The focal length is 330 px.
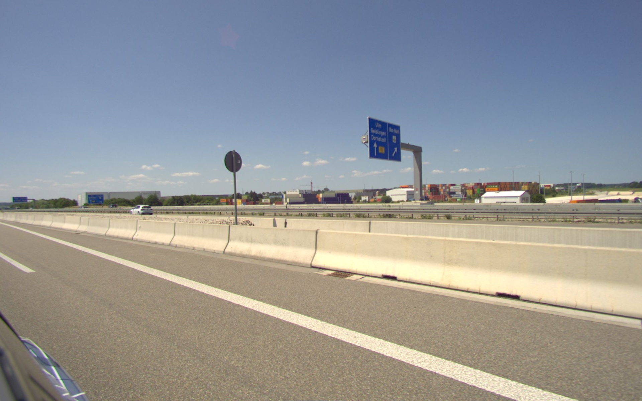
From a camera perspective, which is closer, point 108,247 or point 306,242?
point 306,242

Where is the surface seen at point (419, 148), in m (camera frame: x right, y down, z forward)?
(12.44, -5.99, 40.30)

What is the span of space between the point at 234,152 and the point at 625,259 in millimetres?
10485

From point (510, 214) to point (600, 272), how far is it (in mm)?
18874

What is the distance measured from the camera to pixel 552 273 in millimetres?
4759

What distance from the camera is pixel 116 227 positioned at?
53.1 ft

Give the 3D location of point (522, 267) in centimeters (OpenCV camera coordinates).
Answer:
(309, 100, 498)

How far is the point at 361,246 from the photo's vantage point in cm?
688

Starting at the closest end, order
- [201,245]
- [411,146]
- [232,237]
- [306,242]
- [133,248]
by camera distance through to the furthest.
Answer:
1. [306,242]
2. [232,237]
3. [201,245]
4. [133,248]
5. [411,146]

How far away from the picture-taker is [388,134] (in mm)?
34857

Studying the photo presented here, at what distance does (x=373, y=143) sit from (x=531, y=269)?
28.9 m

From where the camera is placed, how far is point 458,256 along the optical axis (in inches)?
221

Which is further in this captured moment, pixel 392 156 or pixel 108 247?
pixel 392 156

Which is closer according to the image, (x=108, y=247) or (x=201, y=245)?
(x=201, y=245)

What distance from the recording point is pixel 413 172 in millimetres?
40793

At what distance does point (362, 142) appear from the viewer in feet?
107

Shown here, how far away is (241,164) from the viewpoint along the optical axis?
481 inches

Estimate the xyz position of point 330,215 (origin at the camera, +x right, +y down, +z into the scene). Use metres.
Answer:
(1.42, 1.46, 32.19)

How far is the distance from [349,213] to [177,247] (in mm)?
19428

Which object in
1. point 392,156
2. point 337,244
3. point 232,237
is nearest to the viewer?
point 337,244

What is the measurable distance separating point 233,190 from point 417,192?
3266 cm

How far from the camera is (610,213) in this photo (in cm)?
1814

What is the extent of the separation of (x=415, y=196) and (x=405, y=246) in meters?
36.0
